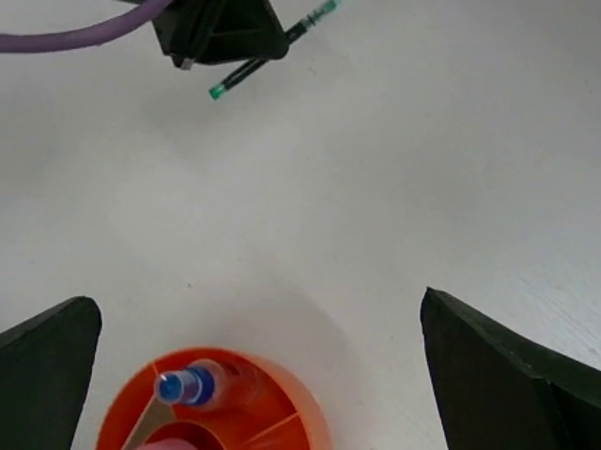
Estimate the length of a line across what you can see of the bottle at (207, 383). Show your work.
Real size ≈ 2.8 cm
Opposite edges: (207, 360), (207, 409)
Size in the image = 409 − 360 = 49 px
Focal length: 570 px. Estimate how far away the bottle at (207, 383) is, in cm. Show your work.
Distance from the camera = focal length × real size / size in the image = 570 × 2.8 / 49 = 32.6 cm
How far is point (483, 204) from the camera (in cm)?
43.6
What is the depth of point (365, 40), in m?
0.496
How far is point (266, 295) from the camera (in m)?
0.464
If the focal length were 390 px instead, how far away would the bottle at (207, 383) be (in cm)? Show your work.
Distance from the camera = focal length × real size / size in the image = 390 × 2.8 / 49 = 22.3 cm
